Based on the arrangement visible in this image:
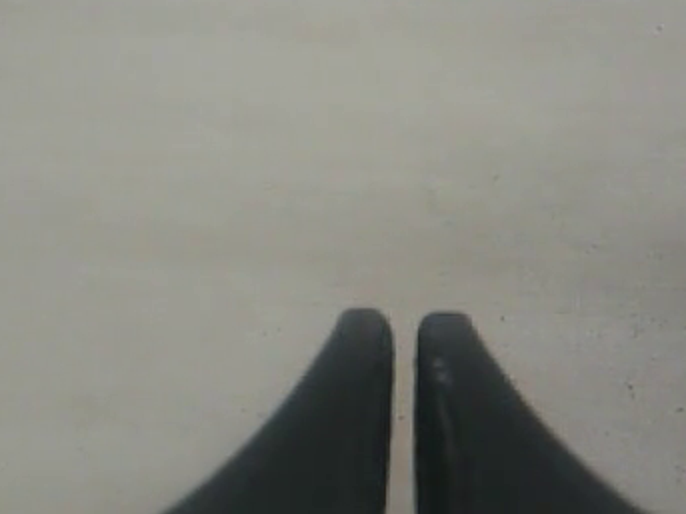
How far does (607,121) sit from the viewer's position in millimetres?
512

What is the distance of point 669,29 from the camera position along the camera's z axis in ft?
1.972

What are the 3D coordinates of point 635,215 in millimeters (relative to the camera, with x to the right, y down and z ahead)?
(135, -19, 447)

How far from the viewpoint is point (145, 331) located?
0.388m

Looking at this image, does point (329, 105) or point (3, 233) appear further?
point (329, 105)

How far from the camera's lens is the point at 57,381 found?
368 mm

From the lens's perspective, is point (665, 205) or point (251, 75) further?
point (251, 75)

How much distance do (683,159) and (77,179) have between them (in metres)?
0.295

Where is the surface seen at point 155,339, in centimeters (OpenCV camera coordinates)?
(-7.0, 3.0, 38.4)

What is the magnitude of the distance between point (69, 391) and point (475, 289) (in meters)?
0.159

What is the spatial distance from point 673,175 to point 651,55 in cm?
13.1

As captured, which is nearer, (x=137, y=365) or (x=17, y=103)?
(x=137, y=365)

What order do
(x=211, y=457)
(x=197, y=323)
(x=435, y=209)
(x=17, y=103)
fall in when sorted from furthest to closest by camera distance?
1. (x=17, y=103)
2. (x=435, y=209)
3. (x=197, y=323)
4. (x=211, y=457)

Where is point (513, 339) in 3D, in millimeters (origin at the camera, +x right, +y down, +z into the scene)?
(66, 32, 381)

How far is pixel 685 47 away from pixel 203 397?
0.383 m

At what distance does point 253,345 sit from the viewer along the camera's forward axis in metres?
0.380

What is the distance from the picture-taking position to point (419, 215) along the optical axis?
0.445m

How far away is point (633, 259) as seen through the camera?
42.0cm

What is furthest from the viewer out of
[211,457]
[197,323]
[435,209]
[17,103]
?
[17,103]

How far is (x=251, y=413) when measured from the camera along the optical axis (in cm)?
35.5

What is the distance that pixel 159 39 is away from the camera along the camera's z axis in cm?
57.8

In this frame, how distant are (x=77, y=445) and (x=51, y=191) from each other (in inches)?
6.00

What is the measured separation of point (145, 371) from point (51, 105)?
0.675ft
